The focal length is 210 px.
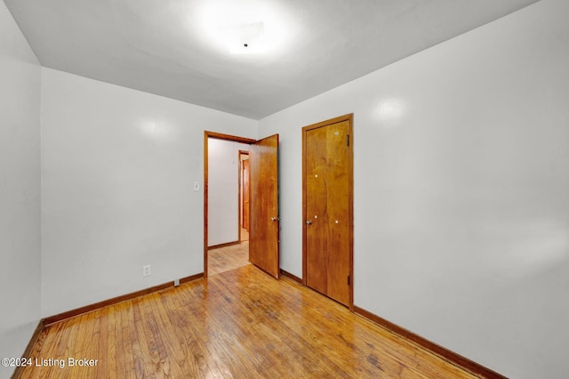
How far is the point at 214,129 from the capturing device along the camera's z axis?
3176 millimetres

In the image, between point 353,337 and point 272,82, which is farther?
point 272,82

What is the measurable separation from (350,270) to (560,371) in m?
1.39

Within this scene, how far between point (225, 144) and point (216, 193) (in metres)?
1.08

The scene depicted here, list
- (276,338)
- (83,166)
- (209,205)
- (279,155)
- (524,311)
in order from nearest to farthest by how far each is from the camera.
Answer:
(524,311), (276,338), (83,166), (279,155), (209,205)

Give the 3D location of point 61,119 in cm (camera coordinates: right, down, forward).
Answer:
(-220, -69, 208)

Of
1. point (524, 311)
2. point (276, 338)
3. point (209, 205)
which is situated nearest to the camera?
point (524, 311)

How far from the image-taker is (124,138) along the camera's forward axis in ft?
7.98

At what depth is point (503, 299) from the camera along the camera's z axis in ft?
4.64

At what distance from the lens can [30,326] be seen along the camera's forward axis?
67.9 inches

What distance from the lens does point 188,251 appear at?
2922 millimetres

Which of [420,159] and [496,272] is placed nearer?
[496,272]

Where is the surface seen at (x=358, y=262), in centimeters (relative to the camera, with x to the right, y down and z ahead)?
(78, 76, 222)

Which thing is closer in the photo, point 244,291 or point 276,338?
point 276,338

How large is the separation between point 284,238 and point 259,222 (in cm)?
51

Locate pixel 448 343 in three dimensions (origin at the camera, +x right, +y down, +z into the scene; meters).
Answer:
(1.26, 1.19, 1.62)

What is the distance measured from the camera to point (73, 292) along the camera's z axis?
2129 millimetres

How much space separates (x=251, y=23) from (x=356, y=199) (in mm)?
1775

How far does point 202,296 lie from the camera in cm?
255

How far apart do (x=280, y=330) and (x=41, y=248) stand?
2357mm

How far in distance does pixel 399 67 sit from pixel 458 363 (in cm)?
243

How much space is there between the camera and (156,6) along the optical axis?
1.30 metres

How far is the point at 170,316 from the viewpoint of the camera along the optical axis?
7.07ft
